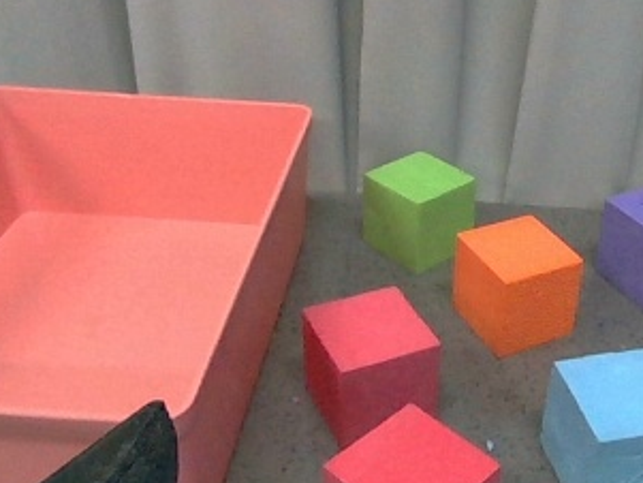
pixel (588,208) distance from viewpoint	70.2 cm
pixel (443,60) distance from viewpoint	65.5 cm
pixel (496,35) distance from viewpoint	65.9 cm
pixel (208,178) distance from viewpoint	67.2 cm
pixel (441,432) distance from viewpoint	40.4 cm
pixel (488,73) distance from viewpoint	67.6 cm
